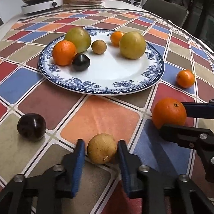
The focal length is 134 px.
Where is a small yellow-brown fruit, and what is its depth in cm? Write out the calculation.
Location: (101, 151)
Opposite edges: (86, 148), (117, 148)
Size in the image = 117 - 86 = 31 px
Physical size ≈ 2.5 cm
Depth = focal length × physical size / size in the image = 134 × 2.5 / 31 = 10.8 cm
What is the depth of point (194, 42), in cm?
38.1
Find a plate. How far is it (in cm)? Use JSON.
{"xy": [102, 90], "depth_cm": 15.8}
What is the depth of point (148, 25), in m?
0.404
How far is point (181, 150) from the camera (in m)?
0.128
